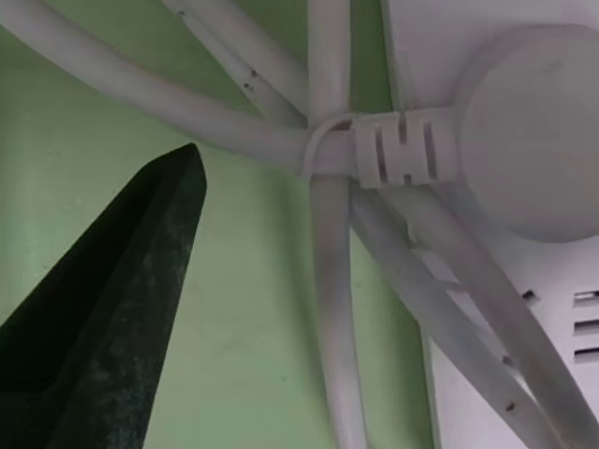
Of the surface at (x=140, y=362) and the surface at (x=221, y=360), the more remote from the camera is the surface at (x=221, y=360).
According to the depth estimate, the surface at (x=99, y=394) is 9 cm from the camera.
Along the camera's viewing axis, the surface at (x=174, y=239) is 11 cm out.
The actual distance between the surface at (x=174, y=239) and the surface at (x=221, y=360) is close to 7 cm.
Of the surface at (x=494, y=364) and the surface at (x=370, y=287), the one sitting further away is the surface at (x=370, y=287).
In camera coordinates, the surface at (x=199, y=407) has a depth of 18 cm.
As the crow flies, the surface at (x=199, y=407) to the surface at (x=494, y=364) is 8 cm.
